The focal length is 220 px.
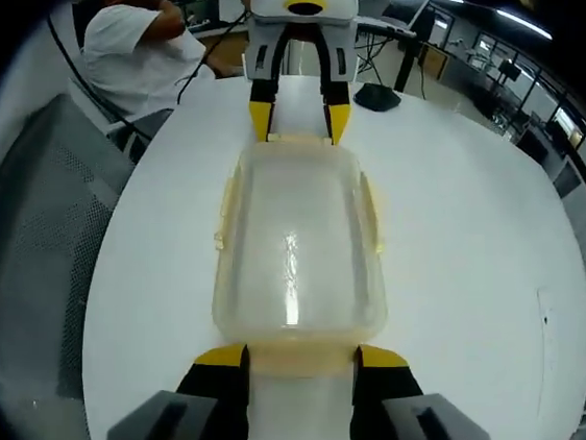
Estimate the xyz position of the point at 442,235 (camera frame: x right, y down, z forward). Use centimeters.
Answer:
(16.0, 1.3, 19.5)

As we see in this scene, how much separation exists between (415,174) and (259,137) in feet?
0.623

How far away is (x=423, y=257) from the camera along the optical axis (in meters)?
0.181

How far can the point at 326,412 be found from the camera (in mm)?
112

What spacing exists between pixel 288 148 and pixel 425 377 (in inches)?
9.56

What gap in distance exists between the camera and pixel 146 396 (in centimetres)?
10.3

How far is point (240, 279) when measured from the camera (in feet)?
0.457

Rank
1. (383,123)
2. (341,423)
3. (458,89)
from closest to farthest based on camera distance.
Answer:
(341,423) → (383,123) → (458,89)

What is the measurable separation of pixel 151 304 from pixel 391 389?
0.180 m

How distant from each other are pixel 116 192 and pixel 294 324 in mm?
269

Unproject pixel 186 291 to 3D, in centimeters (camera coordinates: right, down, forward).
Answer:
(-8.7, 5.6, 15.6)

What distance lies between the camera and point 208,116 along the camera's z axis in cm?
28.7

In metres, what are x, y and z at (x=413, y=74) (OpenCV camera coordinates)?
(1.990, -2.524, 2.698)

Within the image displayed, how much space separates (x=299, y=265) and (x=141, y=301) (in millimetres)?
141

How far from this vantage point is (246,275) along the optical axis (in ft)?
0.463

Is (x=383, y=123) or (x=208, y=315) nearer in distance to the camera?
(x=208, y=315)

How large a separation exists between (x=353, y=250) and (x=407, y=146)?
0.687 feet

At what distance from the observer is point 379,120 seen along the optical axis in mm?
301

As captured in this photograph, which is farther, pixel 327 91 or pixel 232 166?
pixel 232 166

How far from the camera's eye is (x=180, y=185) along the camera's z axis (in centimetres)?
21.4

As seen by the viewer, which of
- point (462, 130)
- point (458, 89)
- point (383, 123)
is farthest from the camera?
point (458, 89)

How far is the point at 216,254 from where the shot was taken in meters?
0.174

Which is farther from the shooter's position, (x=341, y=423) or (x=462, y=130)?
(x=462, y=130)
